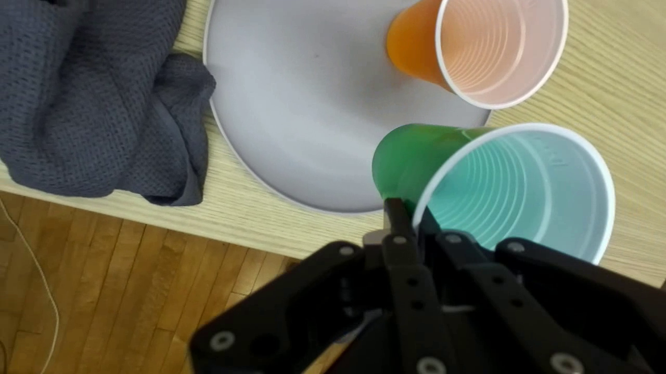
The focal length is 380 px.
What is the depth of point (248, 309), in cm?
9.6
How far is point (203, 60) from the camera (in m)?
0.302
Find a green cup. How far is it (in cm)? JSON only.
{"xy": [489, 187], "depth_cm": 22.4}
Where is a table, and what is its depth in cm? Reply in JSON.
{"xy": [234, 213], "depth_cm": 35.8}
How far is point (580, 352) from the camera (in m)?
0.072
